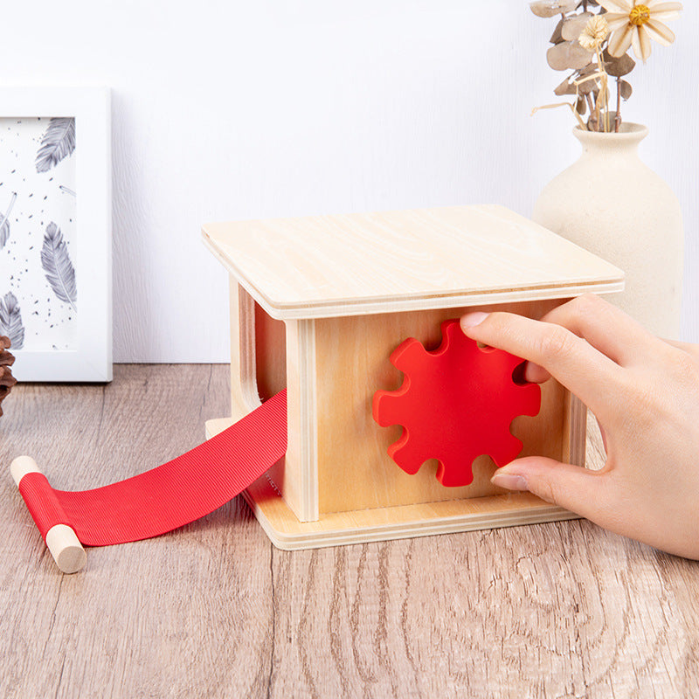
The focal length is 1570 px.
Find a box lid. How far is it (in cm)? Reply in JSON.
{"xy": [404, 261], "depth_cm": 72.1}
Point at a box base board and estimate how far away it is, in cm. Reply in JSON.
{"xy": [387, 517], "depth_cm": 71.5}
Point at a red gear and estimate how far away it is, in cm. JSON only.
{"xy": [453, 405], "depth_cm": 70.9}
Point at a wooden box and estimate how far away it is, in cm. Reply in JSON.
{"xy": [349, 342], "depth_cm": 69.5}
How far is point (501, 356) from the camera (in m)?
0.708
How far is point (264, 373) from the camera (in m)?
0.808
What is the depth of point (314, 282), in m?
0.689
